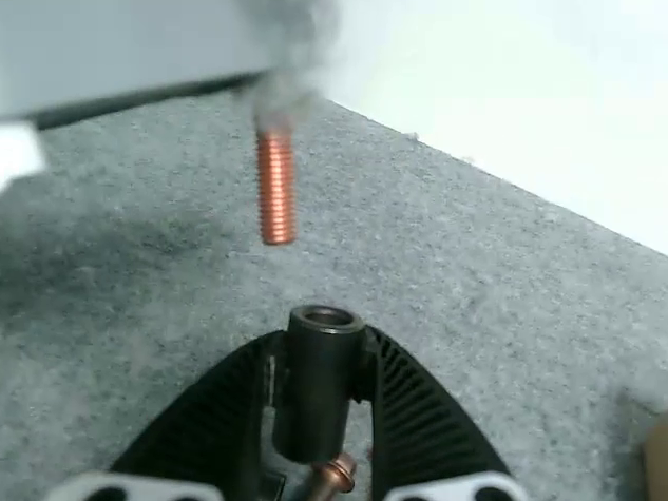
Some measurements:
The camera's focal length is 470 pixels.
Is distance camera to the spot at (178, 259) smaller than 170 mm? No.
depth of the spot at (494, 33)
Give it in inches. 15.7 in.
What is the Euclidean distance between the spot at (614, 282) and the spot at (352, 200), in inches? 8.0 in.
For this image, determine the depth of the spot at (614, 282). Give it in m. 0.347 m.
